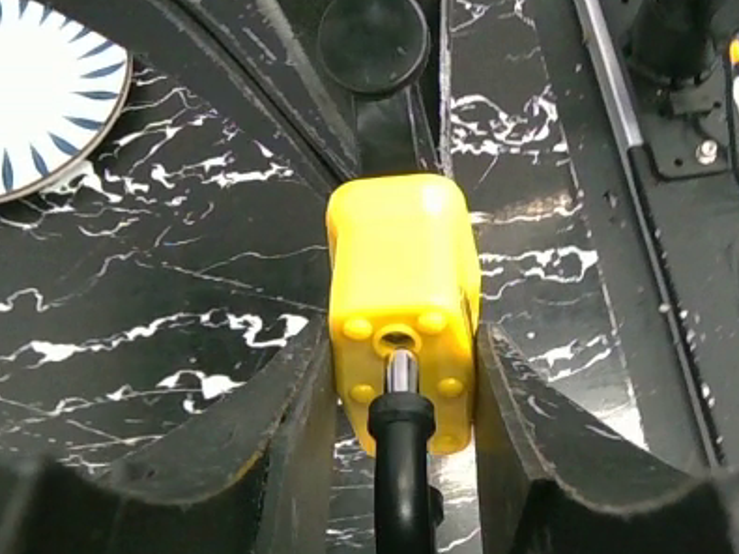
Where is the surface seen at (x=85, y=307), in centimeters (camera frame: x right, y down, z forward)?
(-18.6, 2.0, 49.1)

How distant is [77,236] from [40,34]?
17.4 centimetres

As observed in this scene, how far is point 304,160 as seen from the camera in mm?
169

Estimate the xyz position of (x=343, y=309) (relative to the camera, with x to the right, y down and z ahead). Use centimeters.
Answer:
(-0.4, 0.5, 12.5)

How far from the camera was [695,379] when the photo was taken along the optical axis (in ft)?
1.460

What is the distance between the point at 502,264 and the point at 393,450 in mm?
376

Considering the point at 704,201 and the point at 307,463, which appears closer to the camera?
the point at 307,463

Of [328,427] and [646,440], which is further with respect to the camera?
[646,440]

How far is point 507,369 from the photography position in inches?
4.53

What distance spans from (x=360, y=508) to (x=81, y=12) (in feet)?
0.437

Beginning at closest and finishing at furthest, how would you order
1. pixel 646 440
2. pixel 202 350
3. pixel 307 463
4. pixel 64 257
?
pixel 307 463, pixel 646 440, pixel 202 350, pixel 64 257

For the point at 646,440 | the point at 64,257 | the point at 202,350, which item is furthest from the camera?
the point at 64,257

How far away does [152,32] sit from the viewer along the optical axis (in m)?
0.167

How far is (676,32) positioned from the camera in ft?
1.450

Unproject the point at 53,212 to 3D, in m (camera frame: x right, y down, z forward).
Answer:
(-0.219, -0.045, 0.517)

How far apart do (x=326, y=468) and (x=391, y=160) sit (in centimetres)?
8.3

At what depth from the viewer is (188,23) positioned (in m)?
0.164

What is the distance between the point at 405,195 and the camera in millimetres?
142

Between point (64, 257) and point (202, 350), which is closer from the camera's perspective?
point (202, 350)

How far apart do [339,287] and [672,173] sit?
413 mm

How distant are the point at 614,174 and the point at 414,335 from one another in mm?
422

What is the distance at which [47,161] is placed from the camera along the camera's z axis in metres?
0.520

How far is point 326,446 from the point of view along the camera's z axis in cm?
8.6
